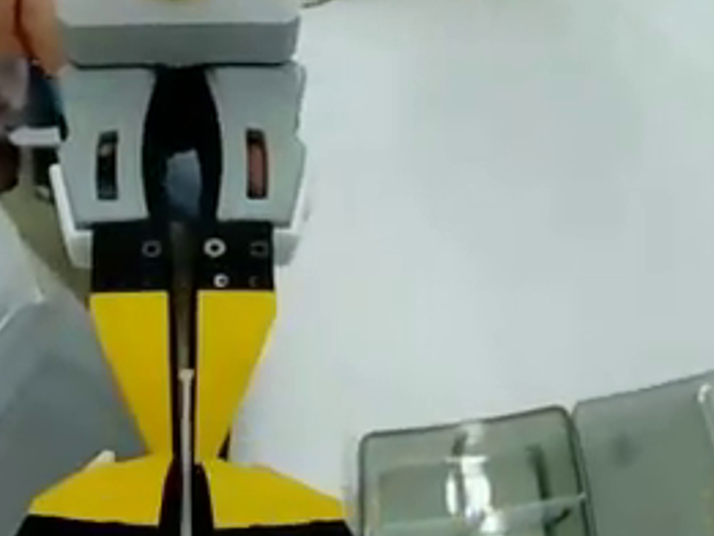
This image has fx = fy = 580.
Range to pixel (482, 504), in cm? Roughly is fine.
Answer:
The depth is 31 cm.
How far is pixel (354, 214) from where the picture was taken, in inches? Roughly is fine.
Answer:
It's 18 in away.
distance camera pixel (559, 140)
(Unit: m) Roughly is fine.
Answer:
Its depth is about 0.50 m.
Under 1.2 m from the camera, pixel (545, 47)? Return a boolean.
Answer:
true
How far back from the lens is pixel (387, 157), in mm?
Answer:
503 mm, roughly.
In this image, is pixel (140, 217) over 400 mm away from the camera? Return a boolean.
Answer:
false
